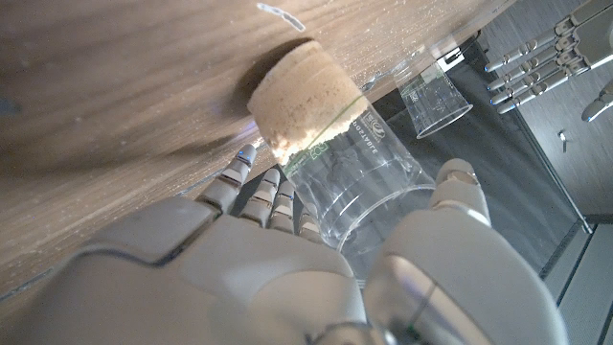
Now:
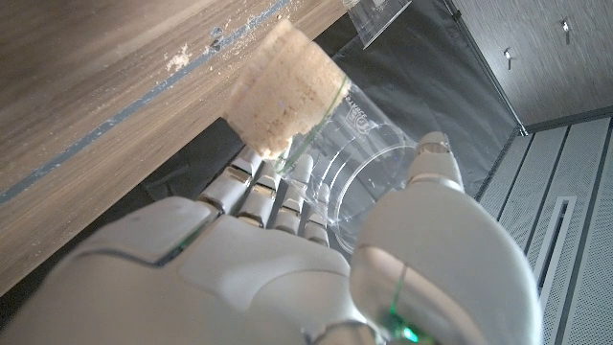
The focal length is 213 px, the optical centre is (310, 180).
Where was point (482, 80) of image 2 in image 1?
[535, 165]
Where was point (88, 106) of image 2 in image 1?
[174, 189]
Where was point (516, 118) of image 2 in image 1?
[576, 210]
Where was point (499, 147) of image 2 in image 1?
[555, 241]
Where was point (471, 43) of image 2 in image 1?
[524, 128]
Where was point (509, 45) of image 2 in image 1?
[564, 127]
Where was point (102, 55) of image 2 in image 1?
[201, 159]
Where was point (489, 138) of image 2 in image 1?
[543, 229]
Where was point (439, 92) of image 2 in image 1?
[486, 173]
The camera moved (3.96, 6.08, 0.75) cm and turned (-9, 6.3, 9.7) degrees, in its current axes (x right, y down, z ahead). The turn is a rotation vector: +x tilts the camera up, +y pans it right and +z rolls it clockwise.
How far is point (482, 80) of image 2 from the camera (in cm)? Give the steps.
Same point in image 1: (535, 165)
Lens distortion: small, but non-square pixels can throw off triangulation
Estimated depth ≈ 92.3 cm
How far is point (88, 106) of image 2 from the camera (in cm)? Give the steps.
Same point in image 1: (174, 189)
Lens distortion: small, but non-square pixels can throw off triangulation
Estimated depth ≈ 18.8 cm
